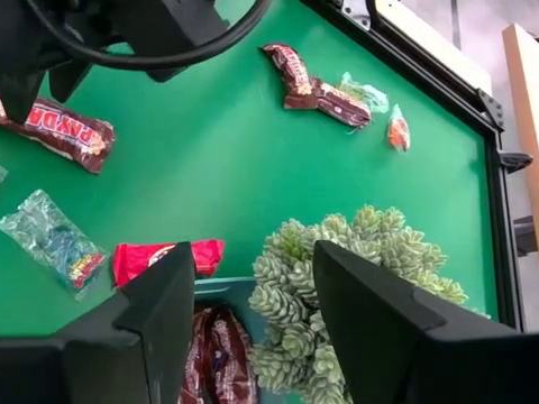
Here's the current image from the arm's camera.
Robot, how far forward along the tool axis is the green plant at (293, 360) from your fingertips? 2.7 in
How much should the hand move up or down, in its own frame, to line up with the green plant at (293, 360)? 4.1 in down
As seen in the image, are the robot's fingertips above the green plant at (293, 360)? yes
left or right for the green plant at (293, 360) right
